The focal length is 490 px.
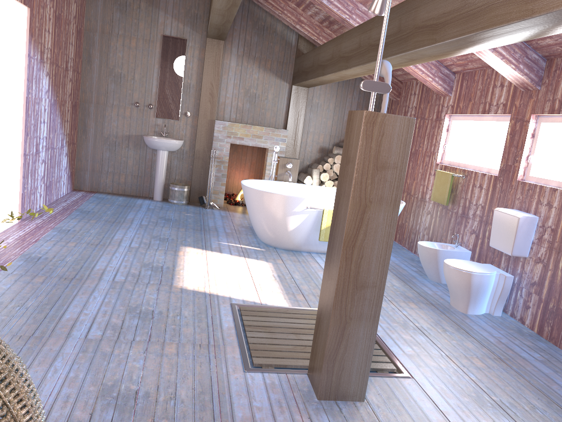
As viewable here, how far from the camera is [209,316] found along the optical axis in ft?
11.1

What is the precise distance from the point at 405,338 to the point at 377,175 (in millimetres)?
1618

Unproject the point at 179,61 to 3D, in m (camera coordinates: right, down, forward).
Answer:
(-1.50, -2.20, 7.19)

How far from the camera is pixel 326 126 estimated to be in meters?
7.79

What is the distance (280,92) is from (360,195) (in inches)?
218

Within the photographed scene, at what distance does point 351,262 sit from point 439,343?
149 cm

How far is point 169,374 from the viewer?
101 inches

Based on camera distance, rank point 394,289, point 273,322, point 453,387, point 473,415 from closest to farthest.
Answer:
point 473,415, point 453,387, point 273,322, point 394,289

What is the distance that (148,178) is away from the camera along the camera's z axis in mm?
7474

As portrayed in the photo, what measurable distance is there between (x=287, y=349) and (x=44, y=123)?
13.9 ft

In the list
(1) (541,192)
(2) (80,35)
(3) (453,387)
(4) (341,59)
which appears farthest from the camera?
(2) (80,35)

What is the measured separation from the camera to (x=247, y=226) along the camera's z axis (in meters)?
6.39

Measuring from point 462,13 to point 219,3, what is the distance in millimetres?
2834

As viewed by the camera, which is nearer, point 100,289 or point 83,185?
point 100,289

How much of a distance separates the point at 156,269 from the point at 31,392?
278 centimetres

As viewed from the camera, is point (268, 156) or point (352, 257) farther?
point (268, 156)

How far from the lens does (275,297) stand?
154 inches

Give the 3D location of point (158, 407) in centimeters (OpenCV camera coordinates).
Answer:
(-57, 91, 227)

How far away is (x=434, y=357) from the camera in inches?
127

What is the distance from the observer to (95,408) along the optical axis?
219cm

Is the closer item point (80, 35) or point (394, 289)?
point (394, 289)

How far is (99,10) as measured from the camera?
6.90 metres

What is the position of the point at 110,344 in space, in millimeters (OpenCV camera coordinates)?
(-980, 763, 2791)
